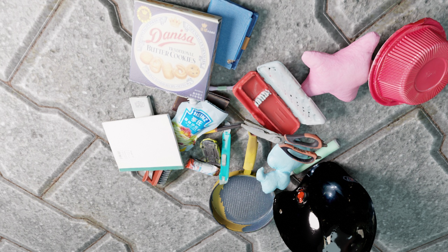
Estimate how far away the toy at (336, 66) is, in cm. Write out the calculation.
Edges: (301, 59), (371, 59)
True span ≈ 15.5 cm
Apparent span = 371 - 301 = 70 px
Focal length ≈ 320 px
Distance from the camera = focal length * true span / apparent span = 320 * 15.5 / 70 = 70.9 cm
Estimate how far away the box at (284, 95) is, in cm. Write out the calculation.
Edges: (250, 71), (297, 129)
True span ≈ 17.6 cm
Apparent span = sqrt((297 - 250)^2 + (129 - 71)^2) = 75 px
Distance from the camera = focal length * true span / apparent span = 320 * 17.6 / 75 = 75.1 cm
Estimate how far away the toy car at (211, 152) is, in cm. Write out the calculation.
Edges: (207, 138), (215, 165)
True span ≈ 7.7 cm
Apparent span = sqrt((215 - 207)^2 + (165 - 138)^2) = 28 px
Distance from the camera = focal length * true span / apparent span = 320 * 7.7 / 28 = 88.0 cm
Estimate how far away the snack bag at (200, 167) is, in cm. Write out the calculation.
Edges: (187, 162), (219, 172)
True span ≈ 9.5 cm
Apparent span = sqrt((219 - 187)^2 + (172 - 162)^2) = 34 px
Distance from the camera = focal length * true span / apparent span = 320 * 9.5 / 34 = 89.4 cm
